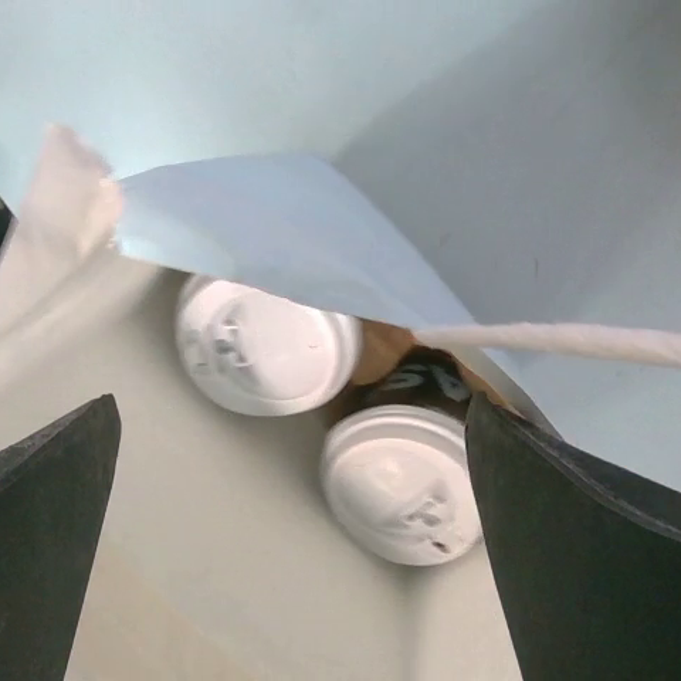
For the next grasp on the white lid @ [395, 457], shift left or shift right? Right.
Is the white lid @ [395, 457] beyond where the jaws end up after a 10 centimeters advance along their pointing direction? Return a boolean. False
